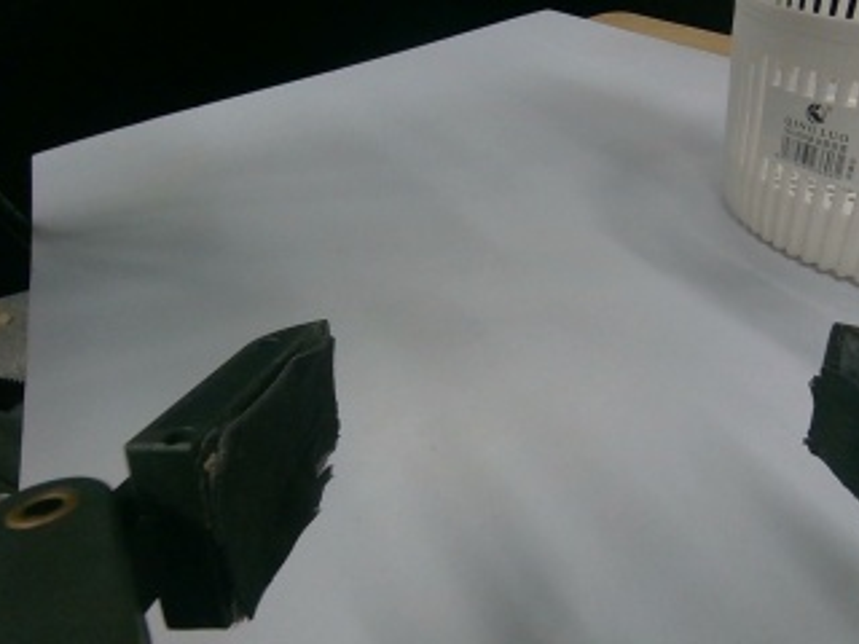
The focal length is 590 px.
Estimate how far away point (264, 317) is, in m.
0.270
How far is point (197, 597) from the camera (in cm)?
6.6
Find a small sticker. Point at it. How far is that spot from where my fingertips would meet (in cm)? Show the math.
Where the fingertips would meet: pixel (560, 355), depth ≈ 11.2 cm
Small sticker: pixel (822, 138), depth ≈ 21.6 cm
Forward = object depth - fingertip depth = 21.6 - 11.2 = 10.4 cm
Right of the fingertips ≈ 10.6 cm
Down from the fingertips ≈ -7.5 cm
Total distance = √(forward² + right² + down²) = √(10.4² + 10.6² + (-7.5)²) = 16.6 cm
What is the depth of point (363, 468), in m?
0.199
